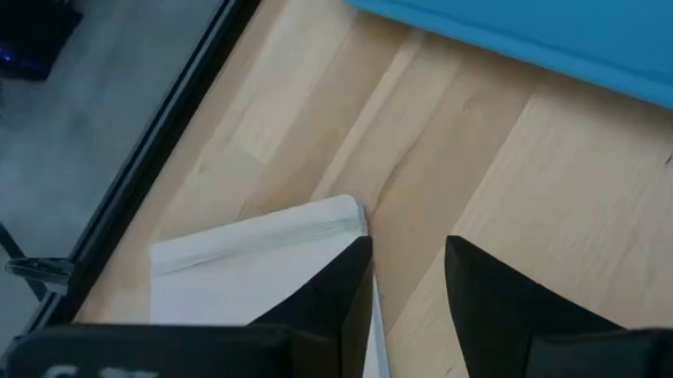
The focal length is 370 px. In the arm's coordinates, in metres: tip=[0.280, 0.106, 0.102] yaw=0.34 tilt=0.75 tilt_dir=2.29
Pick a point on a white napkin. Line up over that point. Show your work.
White napkin: pixel (259, 272)
Going straight down, the gripper lands at: (455, 286)
Error right in the picture: about -0.130 m
Error up in the picture: about 0.013 m
Picture right, in the arm's axes = (cos(yaw), sin(yaw)) = (cos(0.34), sin(0.34)) = (0.943, 0.333)
Picture up, in the arm's axes = (-sin(yaw), cos(yaw)) = (-0.333, 0.943)
Move = error right * picture right + error up * picture up = -0.130 * (0.943, 0.333) + 0.013 * (-0.333, 0.943) = (-0.127, -0.031) m
New position = tip + move = (0.280, 0.106) + (-0.127, -0.031) = (0.153, 0.075) m
Distance to move = sqrt((-0.127)^2 + (-0.031)^2) = 0.131 m
Lined up already (within 0.02 m)? 0.131 >= 0.02, so no
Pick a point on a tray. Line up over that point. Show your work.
Tray: pixel (553, 27)
Going straight down, the gripper lands at: (455, 286)
Error right in the picture: about 0.071 m
Error up in the picture: about 0.146 m
Picture right, in the arm's axes = (cos(yaw), sin(yaw)) = (cos(0.34), sin(0.34)) = (0.943, 0.333)
Picture up, in the arm's axes = (-sin(yaw), cos(yaw)) = (-0.333, 0.943)
Move = error right * picture right + error up * picture up = 0.071 * (0.943, 0.333) + 0.146 * (-0.333, 0.943) = (0.018, 0.161) m
New position = tip + move = (0.280, 0.106) + (0.018, 0.161) = (0.298, 0.267) m
Distance to move = sqrt(0.018^2 + 0.161^2) = 0.162 m
Lined up already (within 0.02 m)? 0.162 >= 0.02, so no
